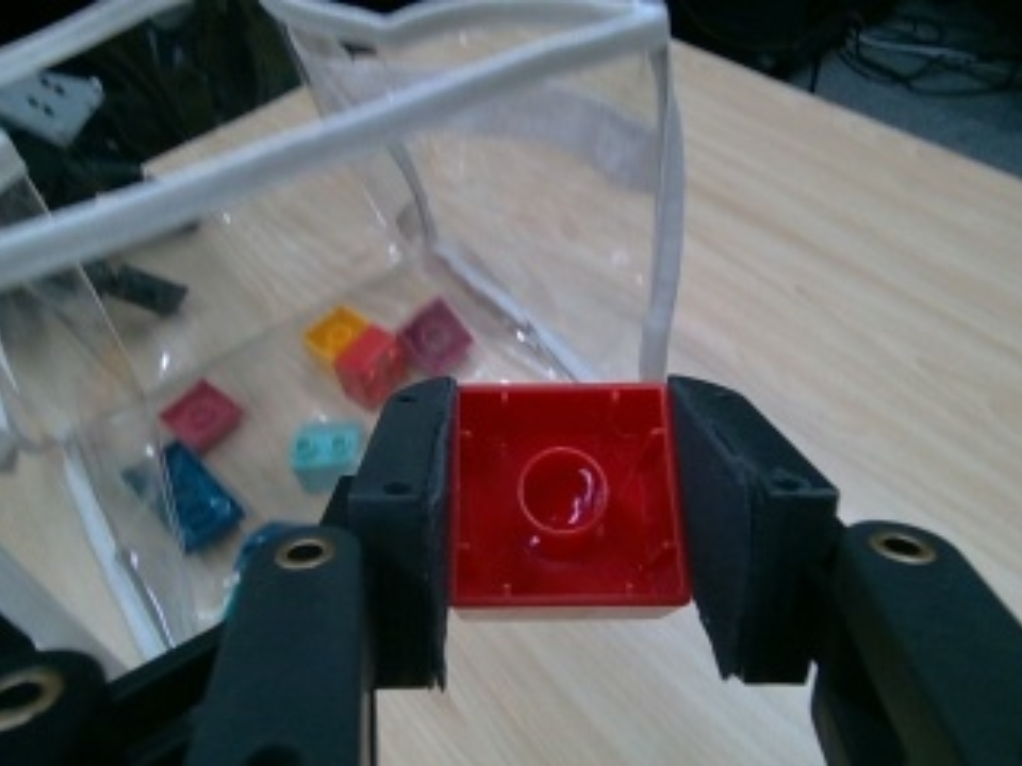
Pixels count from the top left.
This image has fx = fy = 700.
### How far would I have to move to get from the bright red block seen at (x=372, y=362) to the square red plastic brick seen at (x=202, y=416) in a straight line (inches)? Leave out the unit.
3.8

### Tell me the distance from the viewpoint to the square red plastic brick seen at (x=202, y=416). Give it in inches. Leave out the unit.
14.4

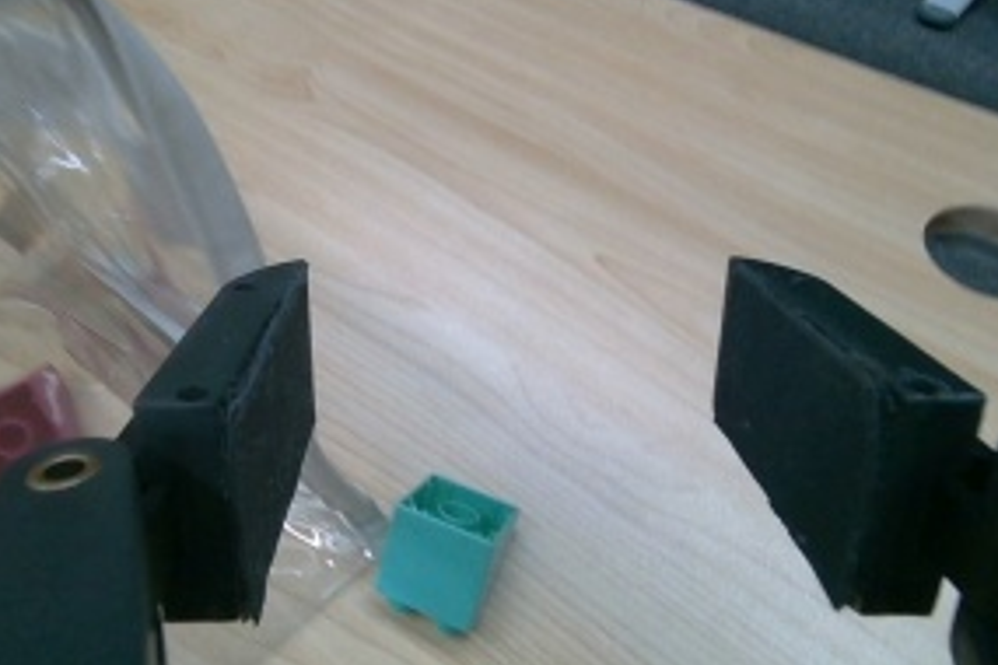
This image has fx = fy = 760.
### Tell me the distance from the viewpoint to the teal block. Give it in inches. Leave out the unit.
9.1

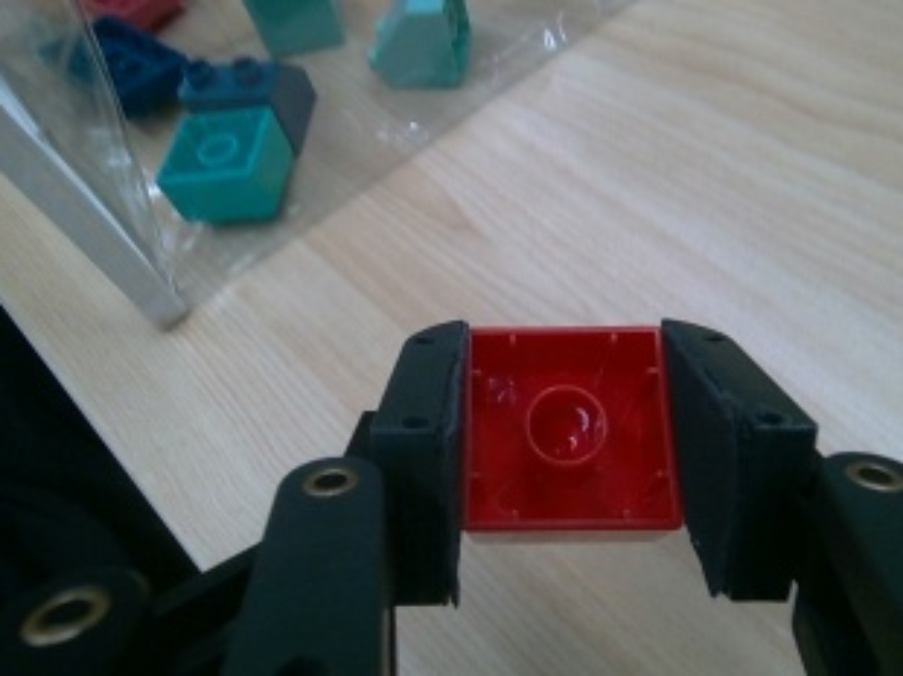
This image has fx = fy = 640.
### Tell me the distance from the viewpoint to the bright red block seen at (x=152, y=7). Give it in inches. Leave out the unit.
10.6

